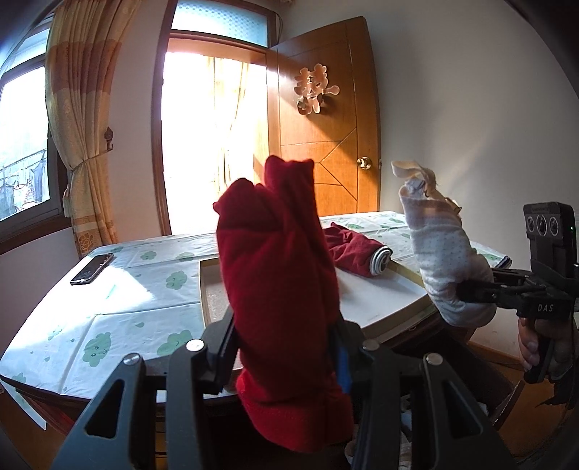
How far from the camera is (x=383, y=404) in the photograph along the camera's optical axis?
4.7cm

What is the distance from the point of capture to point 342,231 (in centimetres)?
41.1

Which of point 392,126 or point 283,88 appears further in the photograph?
point 283,88

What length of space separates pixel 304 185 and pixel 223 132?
310.6 centimetres

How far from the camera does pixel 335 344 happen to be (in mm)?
85

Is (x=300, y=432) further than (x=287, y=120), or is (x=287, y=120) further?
(x=287, y=120)

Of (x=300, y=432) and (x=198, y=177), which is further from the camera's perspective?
(x=198, y=177)

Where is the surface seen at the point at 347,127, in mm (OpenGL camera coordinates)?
(328, 611, -976)

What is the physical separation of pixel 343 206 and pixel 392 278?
2.842 feet

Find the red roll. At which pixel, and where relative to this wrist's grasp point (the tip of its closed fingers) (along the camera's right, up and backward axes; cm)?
(279, 260), offset (-0.1, 3.0, 4.5)

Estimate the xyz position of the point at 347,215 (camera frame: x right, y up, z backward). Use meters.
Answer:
(0.228, 0.114, -0.766)

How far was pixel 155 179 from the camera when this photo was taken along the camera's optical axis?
0.974 meters

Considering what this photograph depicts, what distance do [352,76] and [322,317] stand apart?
4.036 ft

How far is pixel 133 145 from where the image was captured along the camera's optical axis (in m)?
0.833

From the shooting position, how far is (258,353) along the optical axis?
0.273ft

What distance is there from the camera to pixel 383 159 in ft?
3.203

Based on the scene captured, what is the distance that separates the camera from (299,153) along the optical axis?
1.238m

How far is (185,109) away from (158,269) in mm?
2753
